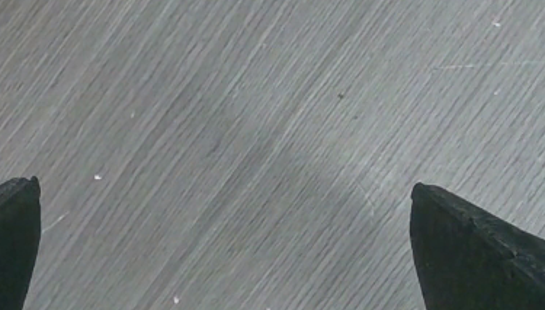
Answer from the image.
- Estimate how far from the lens the spot at (x=420, y=53) is. In inches, please.
- about 12.0 in
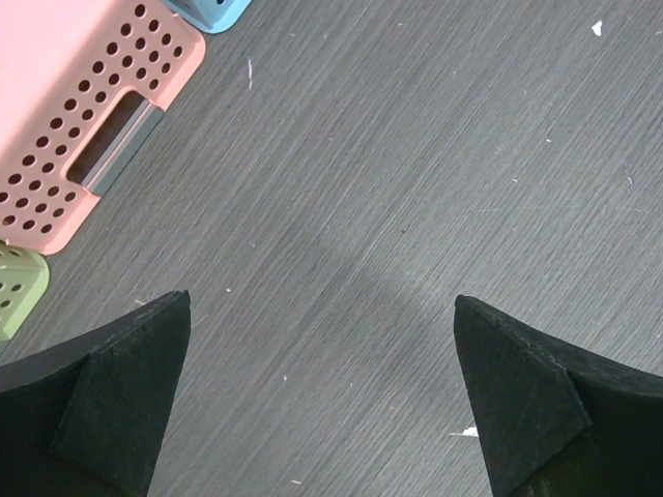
- Estimate how far from the lens the spot at (x=12, y=128) is. In inches, please.
- about 10.3 in
